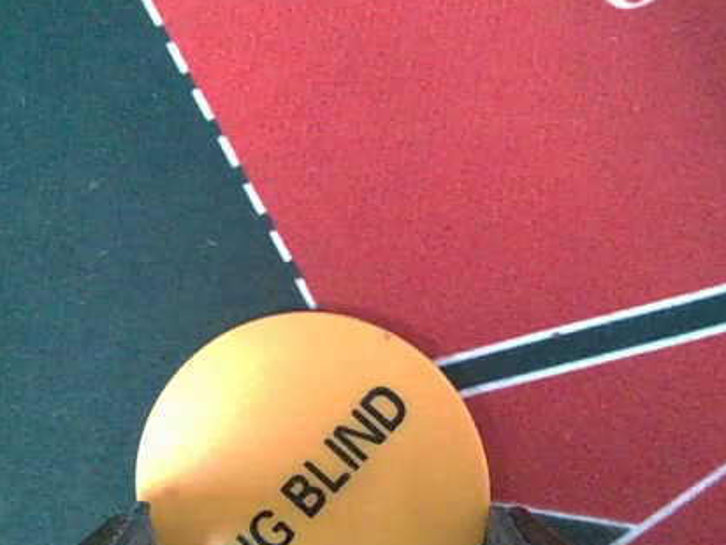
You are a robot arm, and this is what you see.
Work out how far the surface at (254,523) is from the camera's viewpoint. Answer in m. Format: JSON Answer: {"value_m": 0.09}
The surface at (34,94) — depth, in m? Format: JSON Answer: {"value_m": 0.10}
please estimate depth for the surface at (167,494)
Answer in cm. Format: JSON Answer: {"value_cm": 9}
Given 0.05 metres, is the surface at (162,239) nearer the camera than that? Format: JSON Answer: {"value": false}
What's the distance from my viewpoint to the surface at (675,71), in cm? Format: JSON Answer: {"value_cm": 10}
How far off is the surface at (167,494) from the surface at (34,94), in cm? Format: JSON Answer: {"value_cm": 6}
